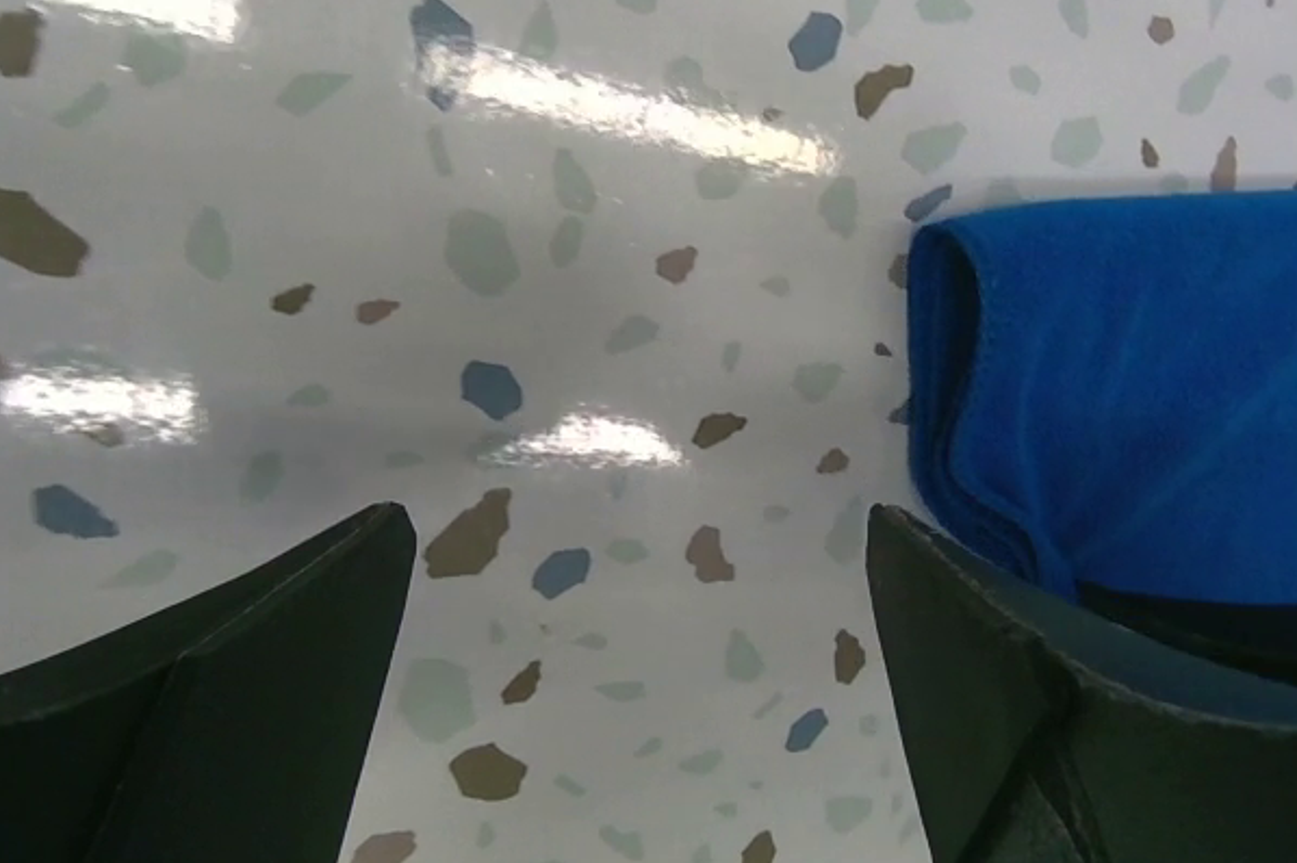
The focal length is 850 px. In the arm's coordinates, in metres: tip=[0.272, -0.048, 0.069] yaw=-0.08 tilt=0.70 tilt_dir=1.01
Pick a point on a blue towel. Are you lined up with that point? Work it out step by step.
Blue towel: pixel (1137, 374)
Going straight down, the gripper lands at: (552, 428)
Error right in the image ≈ 0.179 m
Error up in the image ≈ 0.001 m
Image right, in the arm's axes = (cos(yaw), sin(yaw)) = (cos(-0.08), sin(-0.08)) = (0.997, -0.080)
Image up, in the arm's axes = (-sin(yaw), cos(yaw)) = (0.080, 0.997)
Move = error right × image right + error up × image up = 0.179 × (0.997, -0.080) + 0.001 × (0.080, 0.997) = (0.179, -0.013) m
Target = tip + move = (0.272, -0.048) + (0.179, -0.013) = (0.451, -0.061) m
Distance to move = √(0.179² + (-0.013)²) = 0.179 m
Lined up (within 0.02 m)? 0.179 ≥ 0.02, so no
